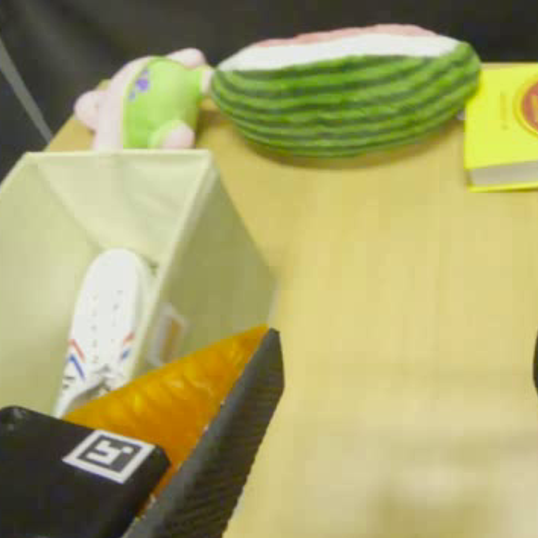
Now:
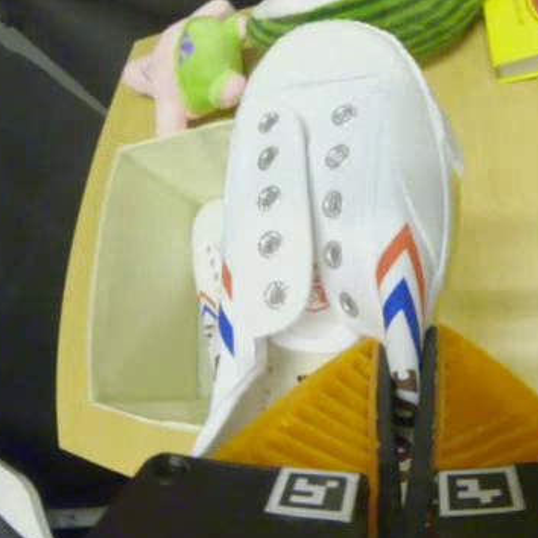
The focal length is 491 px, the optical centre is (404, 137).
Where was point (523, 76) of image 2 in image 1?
[496, 187]
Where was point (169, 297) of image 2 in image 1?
[35, 328]
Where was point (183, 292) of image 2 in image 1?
[53, 330]
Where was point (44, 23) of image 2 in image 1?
[25, 34]
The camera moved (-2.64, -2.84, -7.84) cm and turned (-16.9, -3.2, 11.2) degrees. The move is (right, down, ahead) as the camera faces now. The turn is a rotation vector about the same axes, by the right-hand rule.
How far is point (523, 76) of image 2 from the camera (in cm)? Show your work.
In image 1: (496, 187)
Lens distortion: too large to triangulate
Estimated depth ≈ 54.6 cm
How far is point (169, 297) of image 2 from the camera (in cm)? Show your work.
In image 1: (35, 328)
Lens distortion: too large to triangulate
Estimated depth ≈ 42.5 cm
